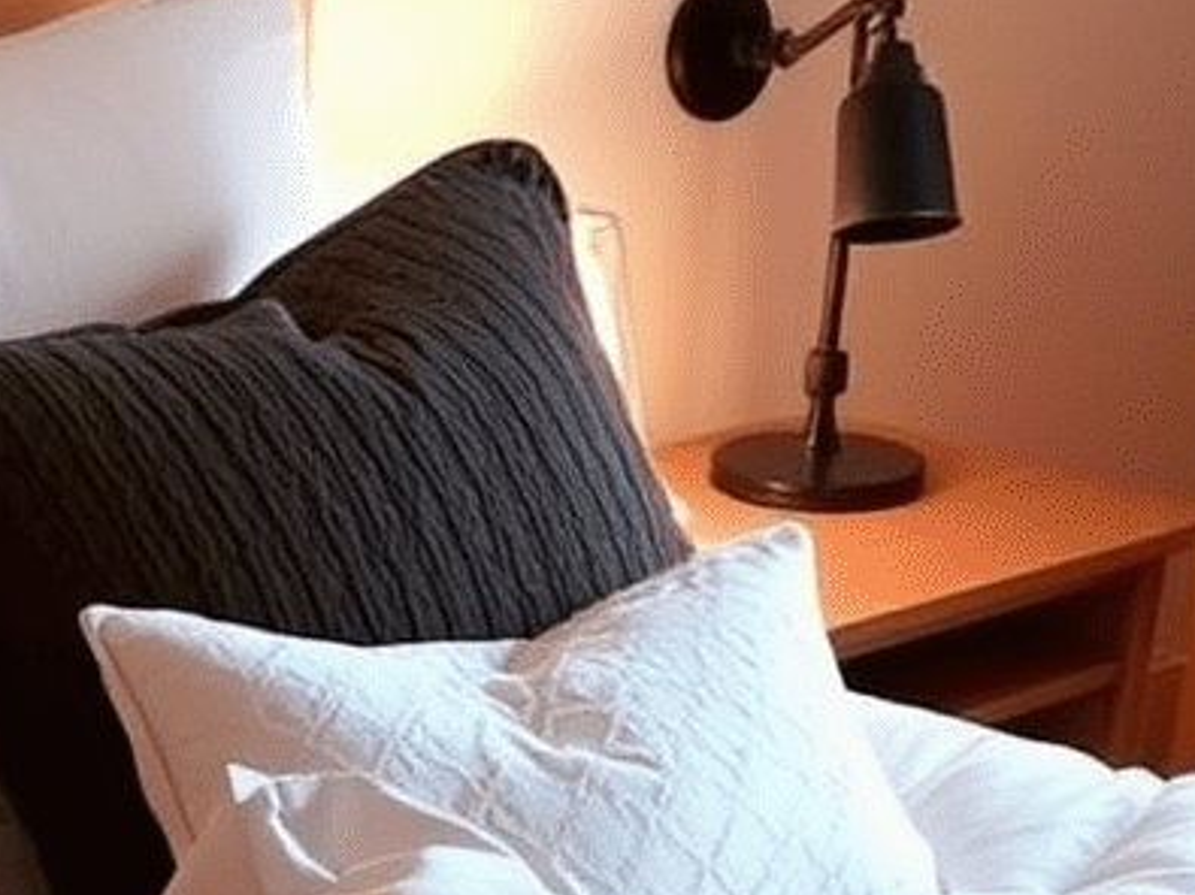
In camera coordinates, the dark charcoal knit pillow at (240, 485) has a depth of 3.4 m.
The white quilted throw pillow at (564, 748) is at a depth of 3.3 m.
Of the spot at pixel (213, 452) and the spot at pixel (1093, 585), the camera is closer to the spot at pixel (213, 452).
Of the spot at pixel (751, 297) and the spot at pixel (769, 884), the one sitting further away is the spot at pixel (751, 297).
The straight-line distance between the dark charcoal knit pillow at (240, 485) and the spot at pixel (751, 297) is 1.2 m.
